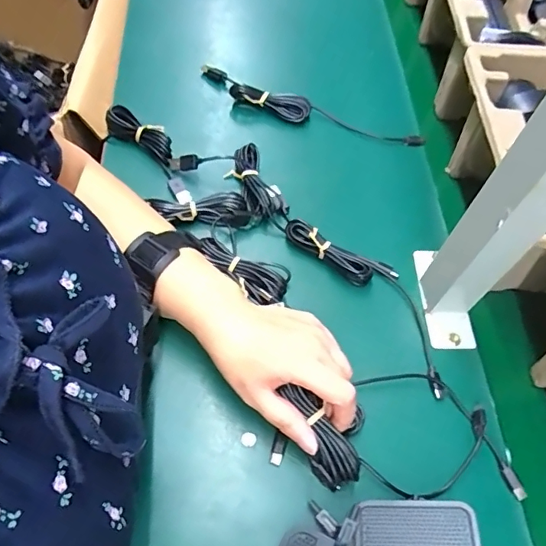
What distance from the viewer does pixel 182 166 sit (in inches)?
19.42

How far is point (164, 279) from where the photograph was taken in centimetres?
36.4

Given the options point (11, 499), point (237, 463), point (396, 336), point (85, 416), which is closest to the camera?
point (11, 499)

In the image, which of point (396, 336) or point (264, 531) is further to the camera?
point (396, 336)

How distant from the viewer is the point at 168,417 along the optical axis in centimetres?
37.9

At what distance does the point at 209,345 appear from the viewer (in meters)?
0.354

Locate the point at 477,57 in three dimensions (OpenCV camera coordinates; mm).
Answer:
(195, -206, 465)

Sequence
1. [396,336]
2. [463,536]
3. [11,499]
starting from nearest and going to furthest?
[11,499] < [463,536] < [396,336]

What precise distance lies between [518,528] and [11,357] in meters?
0.367

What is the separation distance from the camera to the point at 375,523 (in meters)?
0.332

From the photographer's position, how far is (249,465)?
36.9 cm

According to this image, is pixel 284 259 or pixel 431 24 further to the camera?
pixel 431 24

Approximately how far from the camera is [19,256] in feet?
0.736

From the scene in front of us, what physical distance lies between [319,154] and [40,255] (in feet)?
1.229

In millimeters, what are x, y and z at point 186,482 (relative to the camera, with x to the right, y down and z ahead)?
(-64, 155, 360)

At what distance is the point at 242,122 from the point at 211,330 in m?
0.290

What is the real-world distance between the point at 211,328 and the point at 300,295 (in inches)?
5.04

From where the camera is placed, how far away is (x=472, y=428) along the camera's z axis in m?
0.388

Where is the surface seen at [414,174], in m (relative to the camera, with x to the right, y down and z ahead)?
(0.152, -0.105, 0.522)

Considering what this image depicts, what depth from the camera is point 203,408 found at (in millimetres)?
386

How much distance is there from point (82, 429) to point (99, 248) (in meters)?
0.101

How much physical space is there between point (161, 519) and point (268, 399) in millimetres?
115

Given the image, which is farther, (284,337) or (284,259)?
(284,259)
